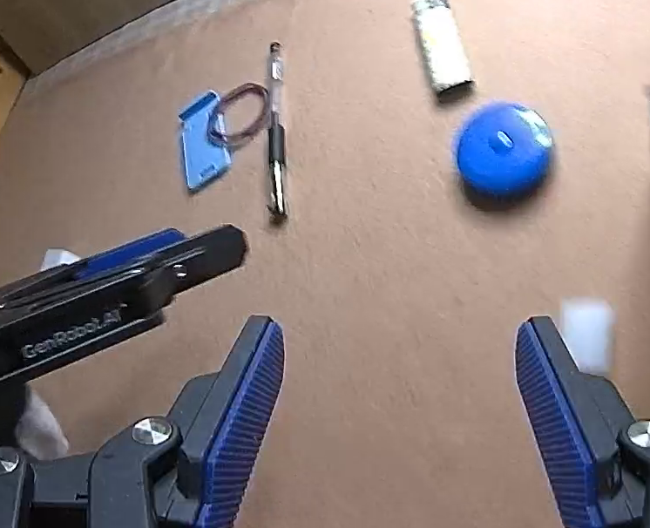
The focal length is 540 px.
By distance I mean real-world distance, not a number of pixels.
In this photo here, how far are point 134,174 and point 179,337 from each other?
0.158m

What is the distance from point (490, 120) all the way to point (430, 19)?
94 millimetres

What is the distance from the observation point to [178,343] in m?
0.328

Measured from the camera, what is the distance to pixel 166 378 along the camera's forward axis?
323 millimetres

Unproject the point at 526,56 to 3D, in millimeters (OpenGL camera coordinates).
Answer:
(111, 115, -268)

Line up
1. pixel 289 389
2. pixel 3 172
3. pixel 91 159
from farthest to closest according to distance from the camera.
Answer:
1. pixel 3 172
2. pixel 91 159
3. pixel 289 389

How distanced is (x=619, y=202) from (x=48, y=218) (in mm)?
479

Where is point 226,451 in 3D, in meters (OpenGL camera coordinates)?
(-0.017, -0.031, -0.084)

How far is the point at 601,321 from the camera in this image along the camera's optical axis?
0.650 ft

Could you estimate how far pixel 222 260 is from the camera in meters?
0.218

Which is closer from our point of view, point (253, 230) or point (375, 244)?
point (375, 244)

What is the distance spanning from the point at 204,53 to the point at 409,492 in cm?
37.4

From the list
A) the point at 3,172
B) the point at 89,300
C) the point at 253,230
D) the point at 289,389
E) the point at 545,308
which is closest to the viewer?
the point at 89,300

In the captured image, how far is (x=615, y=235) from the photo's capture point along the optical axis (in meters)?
0.215

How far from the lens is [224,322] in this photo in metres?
0.314

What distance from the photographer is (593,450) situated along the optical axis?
0.233 ft

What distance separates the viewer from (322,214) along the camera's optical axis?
0.303 metres

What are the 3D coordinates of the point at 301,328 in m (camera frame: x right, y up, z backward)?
(-0.013, -0.034, -0.285)

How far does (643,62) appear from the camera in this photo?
0.754ft

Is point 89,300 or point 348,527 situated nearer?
point 89,300

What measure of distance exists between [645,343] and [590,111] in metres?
0.121

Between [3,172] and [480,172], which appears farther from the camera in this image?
[3,172]

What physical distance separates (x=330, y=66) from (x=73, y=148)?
301 mm
